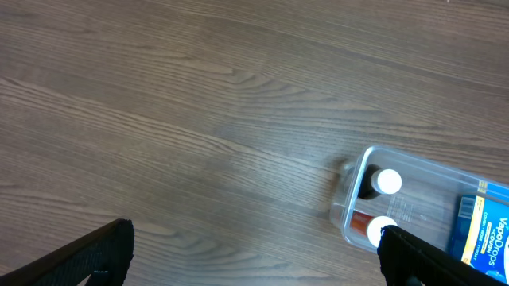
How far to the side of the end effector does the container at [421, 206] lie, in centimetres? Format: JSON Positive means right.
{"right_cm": 27.4}

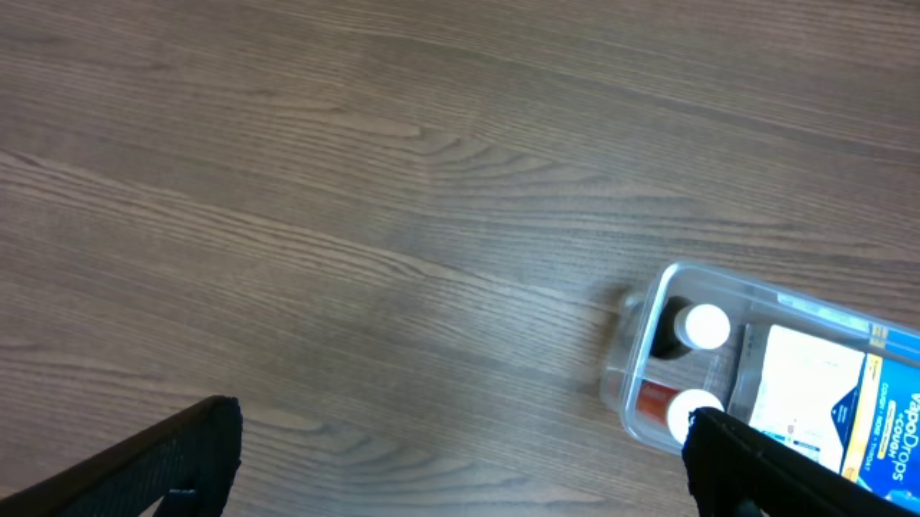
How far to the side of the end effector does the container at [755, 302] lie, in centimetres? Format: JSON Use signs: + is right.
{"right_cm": 23.6}

